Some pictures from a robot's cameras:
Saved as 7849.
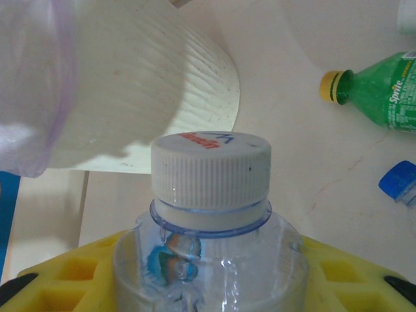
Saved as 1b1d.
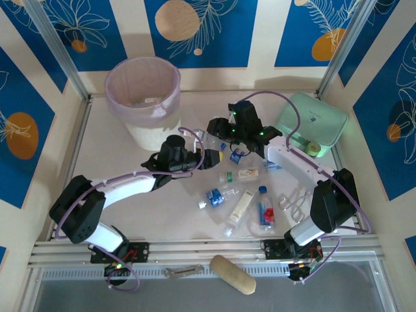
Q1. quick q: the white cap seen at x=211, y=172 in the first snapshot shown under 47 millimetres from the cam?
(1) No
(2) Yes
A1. 1

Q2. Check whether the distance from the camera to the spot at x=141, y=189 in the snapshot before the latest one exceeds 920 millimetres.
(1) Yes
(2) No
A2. 2

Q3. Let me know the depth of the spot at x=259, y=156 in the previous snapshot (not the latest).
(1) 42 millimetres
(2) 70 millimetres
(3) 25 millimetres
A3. 2

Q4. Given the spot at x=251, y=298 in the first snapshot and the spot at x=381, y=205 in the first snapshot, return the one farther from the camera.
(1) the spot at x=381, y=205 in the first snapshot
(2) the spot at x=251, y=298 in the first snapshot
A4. 1

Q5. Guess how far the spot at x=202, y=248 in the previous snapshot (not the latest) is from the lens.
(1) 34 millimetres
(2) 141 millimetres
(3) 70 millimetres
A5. 3

